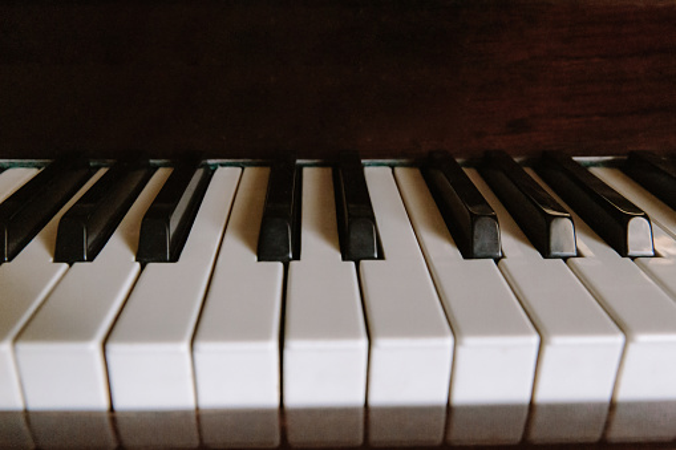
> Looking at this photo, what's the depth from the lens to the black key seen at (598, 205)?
The black key seen at (598, 205) sits about 271mm away.
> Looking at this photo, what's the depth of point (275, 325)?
Point (275, 325) sits about 218mm away.
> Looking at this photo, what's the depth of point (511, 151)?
Point (511, 151) sits about 317mm away.
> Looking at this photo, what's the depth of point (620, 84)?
Point (620, 84) sits about 307mm away.
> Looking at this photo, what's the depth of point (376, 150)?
Point (376, 150) sits about 316mm away.
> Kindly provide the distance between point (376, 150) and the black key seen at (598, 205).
It's about 79mm.
